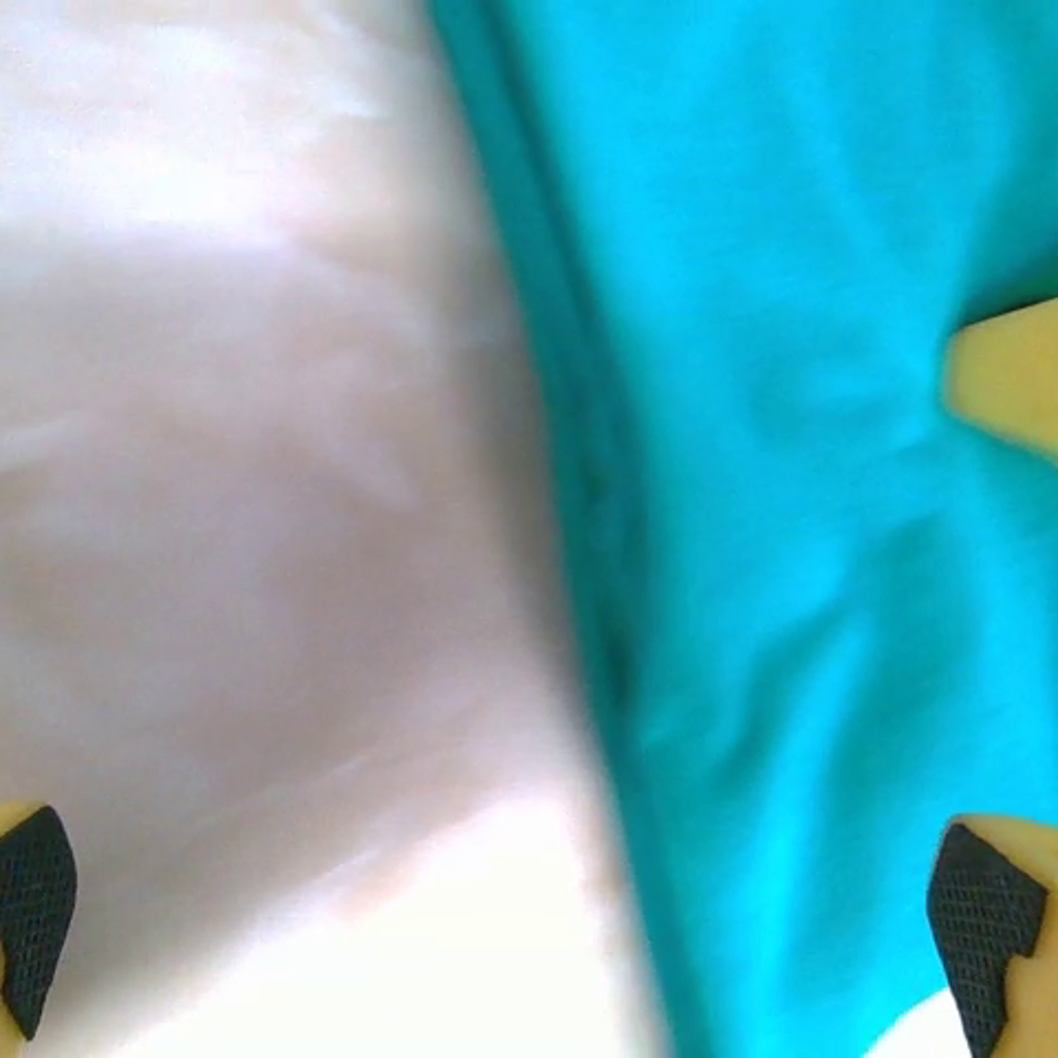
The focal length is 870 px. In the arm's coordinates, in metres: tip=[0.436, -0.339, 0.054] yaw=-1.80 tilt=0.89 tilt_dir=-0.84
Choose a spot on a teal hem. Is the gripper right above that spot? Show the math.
Teal hem: at (600, 486)
Where the gripper would land: (359, 827)
Gap right in the picture ~ 0.036 m
Gap up in the picture ~ 0.053 m
Picture right, in the arm's axes = (cos(yaw), sin(yaw)) = (cos(-1.80), sin(-1.80)) = (-0.227, -0.974)
Picture up, in the arm's axes = (-sin(yaw), cos(yaw)) = (0.974, -0.227)
Move = gap right * picture right + gap up * picture up = 0.036 * (-0.227, -0.974) + 0.053 * (0.974, -0.227) = (0.043, -0.047) m
New position = tip + move = (0.436, -0.339) + (0.043, -0.047) = (0.479, -0.386) m
Length of the move = sqrt(0.043**2 + (-0.047)**2) = 0.064 m
Lined up (within 0.02 m)? 0.064 >= 0.02, so no
